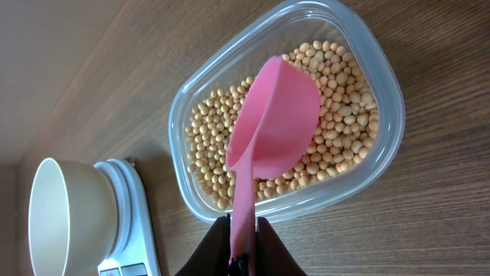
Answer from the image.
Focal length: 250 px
To line the gripper up with the scale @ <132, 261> in its own frame, it must move twenty-two centimetres down.
Aiming the end effector at the bowl @ <302, 21> requires, in the camera image, a move up.
The scale is positioned to the gripper's left.
The off-center distance of the bowl @ <302, 21> from the gripper centerline is four centimetres right.
